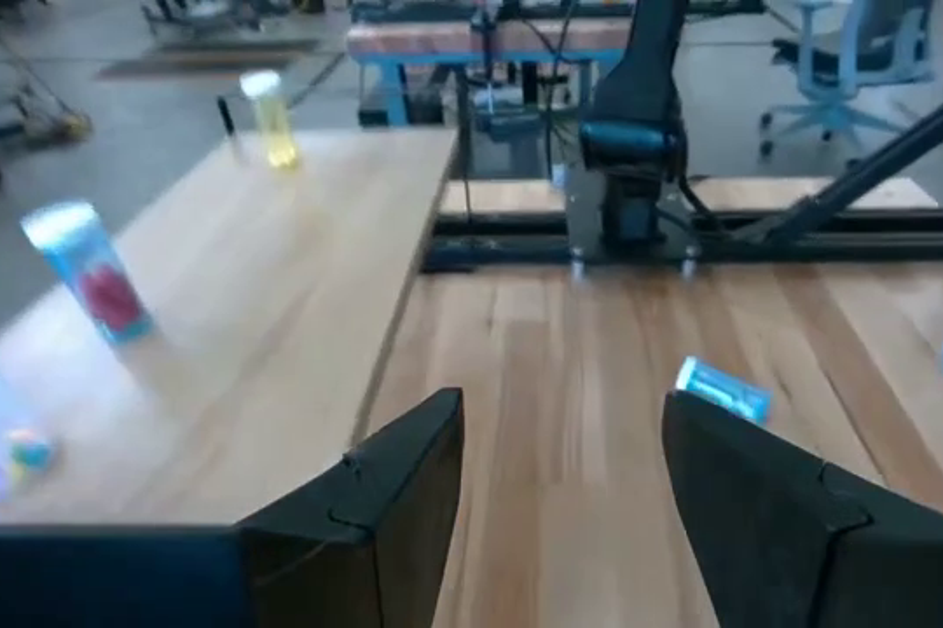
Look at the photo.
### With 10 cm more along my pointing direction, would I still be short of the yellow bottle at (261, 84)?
Yes.

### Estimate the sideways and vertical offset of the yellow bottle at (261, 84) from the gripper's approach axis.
19.3 cm to the left / 7.5 cm up.

